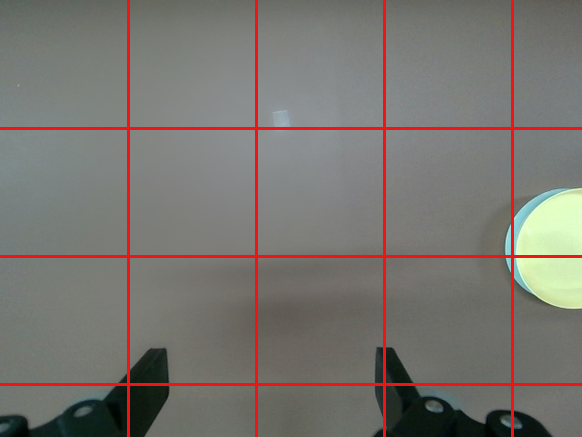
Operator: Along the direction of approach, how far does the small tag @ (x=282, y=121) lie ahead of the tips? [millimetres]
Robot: Around 399 mm to go.
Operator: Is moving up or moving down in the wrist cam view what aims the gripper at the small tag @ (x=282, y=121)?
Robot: Should be up.
